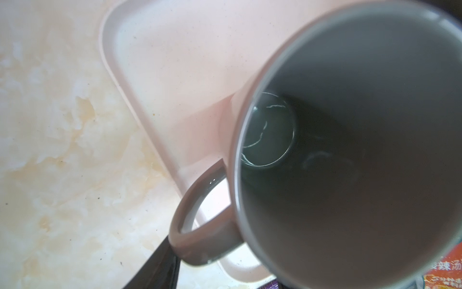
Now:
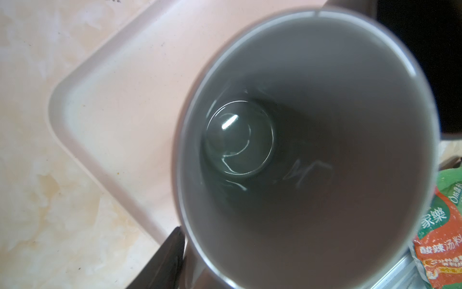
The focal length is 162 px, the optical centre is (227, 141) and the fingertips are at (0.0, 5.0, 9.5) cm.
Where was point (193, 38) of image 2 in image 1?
out of view
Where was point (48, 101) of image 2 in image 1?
[105, 20]
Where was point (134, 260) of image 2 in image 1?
[151, 204]
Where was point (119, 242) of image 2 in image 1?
[140, 183]
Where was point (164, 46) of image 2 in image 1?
out of view
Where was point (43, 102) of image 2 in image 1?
[99, 20]
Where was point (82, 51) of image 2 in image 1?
out of view
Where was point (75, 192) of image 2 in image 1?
[109, 123]
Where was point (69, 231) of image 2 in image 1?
[96, 160]
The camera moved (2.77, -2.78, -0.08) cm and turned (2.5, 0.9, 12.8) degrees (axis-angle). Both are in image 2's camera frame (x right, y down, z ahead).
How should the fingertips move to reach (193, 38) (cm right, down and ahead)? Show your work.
Same point in image 1: out of view, so can't triangulate
Estimated depth ≈ 14.3 cm
Right of the camera ≈ -3.1 cm
Down from the camera ≈ -8.5 cm
From the fingertips = (right, down, depth) − fingertips = (-3.1, -8.5, 14.3) − (0.0, 5.0, 9.5) = (-3.1, -13.5, 4.8) cm
Between the fingers? no
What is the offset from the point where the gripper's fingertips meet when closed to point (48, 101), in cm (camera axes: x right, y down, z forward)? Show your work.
Same point in image 1: (105, 20)
Lens distortion: small, but non-square pixels can throw off triangulation
Estimated depth ≈ 13.6 cm
Right of the camera ≈ -15.2 cm
Down from the camera ≈ -3.2 cm
From the fingertips = (right, down, depth) − fingertips = (-15.2, -3.2, 13.6) − (0.0, 5.0, 9.5) = (-15.2, -8.2, 4.1) cm
Between the fingers? no
